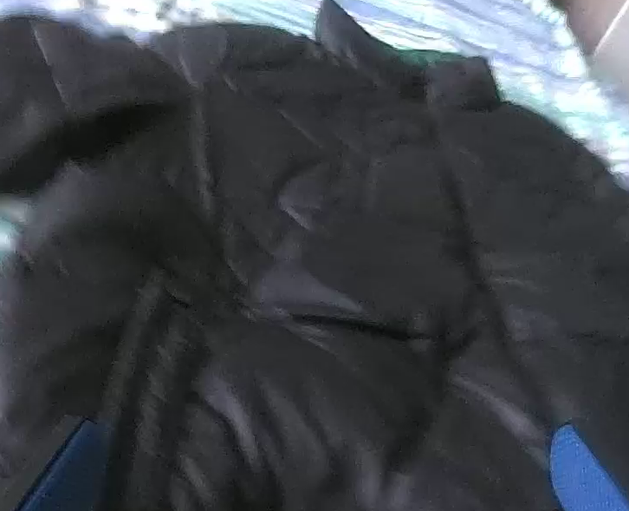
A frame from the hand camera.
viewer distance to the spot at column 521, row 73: 746 millimetres
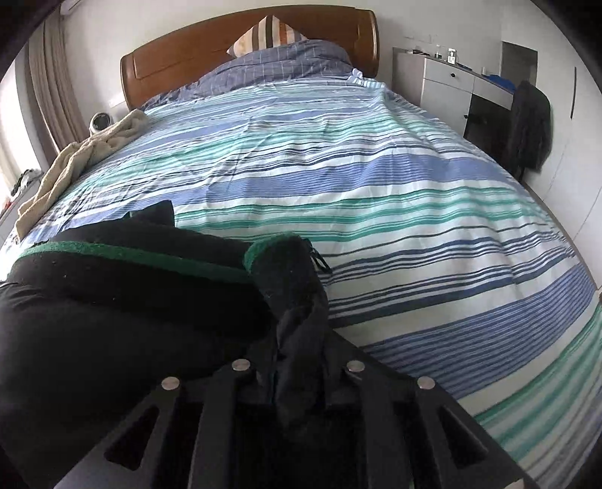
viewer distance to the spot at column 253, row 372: 75 millimetres
